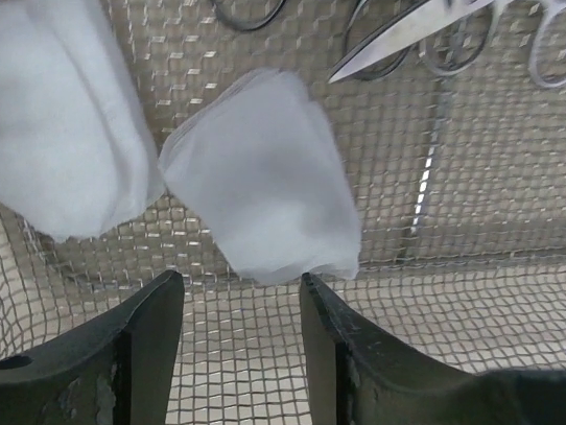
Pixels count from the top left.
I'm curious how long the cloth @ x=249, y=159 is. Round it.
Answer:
3 in
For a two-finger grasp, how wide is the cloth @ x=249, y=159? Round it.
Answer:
2 in
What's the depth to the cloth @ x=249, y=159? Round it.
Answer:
6 in
